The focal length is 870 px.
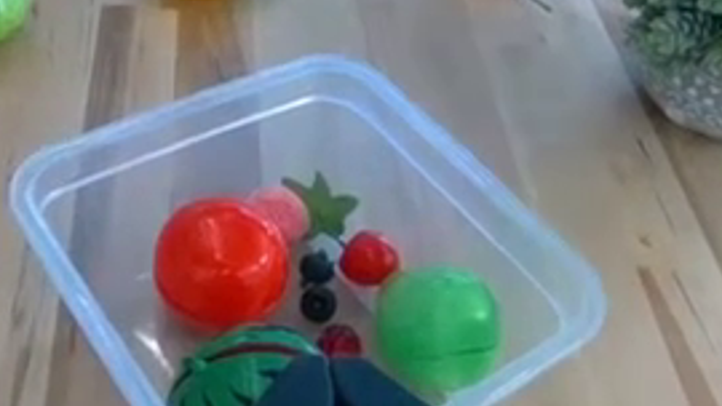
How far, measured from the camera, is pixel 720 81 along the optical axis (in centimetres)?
47.1

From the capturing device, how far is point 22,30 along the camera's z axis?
465 mm

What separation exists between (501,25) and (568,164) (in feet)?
0.401

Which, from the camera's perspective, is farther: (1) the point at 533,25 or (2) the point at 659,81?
(1) the point at 533,25

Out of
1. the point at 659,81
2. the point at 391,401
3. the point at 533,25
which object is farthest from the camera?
the point at 533,25

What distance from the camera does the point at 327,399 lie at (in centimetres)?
8.8

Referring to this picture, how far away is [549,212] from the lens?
45.4 cm

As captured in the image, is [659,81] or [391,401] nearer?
[391,401]

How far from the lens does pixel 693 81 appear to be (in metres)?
0.479

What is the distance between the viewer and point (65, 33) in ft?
1.546

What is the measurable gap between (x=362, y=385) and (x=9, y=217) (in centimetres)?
32.6

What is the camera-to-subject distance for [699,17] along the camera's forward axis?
449mm

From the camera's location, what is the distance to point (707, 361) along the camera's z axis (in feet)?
1.340

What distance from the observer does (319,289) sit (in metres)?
0.363

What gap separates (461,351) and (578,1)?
1.188 feet

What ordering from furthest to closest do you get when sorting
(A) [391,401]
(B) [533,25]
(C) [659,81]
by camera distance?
(B) [533,25], (C) [659,81], (A) [391,401]

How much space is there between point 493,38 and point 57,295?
319 millimetres

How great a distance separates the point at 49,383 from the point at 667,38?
0.342 meters

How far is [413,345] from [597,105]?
0.268 m

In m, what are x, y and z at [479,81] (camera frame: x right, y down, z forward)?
(0.067, -0.070, 0.518)

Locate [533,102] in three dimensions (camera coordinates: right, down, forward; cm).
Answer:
(9.6, -5.7, 51.3)

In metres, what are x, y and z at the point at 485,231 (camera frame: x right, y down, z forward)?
(0.049, 0.012, 0.361)
